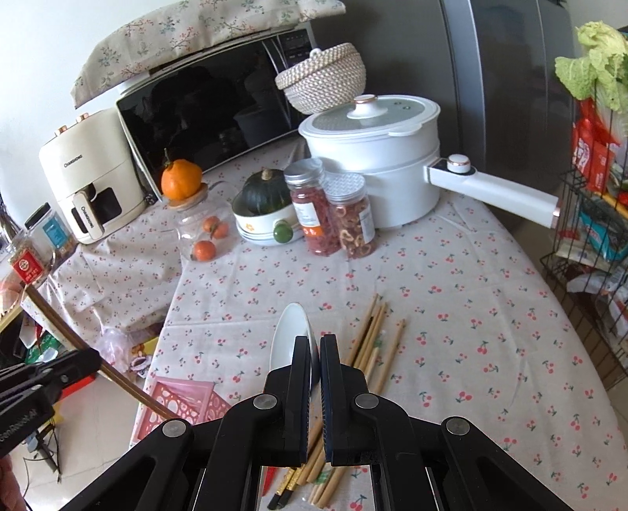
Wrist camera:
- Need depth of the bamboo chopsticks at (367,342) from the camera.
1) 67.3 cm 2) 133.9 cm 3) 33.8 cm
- 3
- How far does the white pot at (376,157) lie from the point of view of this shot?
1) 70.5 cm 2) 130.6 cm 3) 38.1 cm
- 3
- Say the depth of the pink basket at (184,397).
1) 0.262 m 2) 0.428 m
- 1
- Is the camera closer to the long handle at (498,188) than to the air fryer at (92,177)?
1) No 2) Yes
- 2
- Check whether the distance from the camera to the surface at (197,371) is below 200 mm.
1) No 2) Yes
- 1
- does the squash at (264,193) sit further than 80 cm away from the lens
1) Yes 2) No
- 2
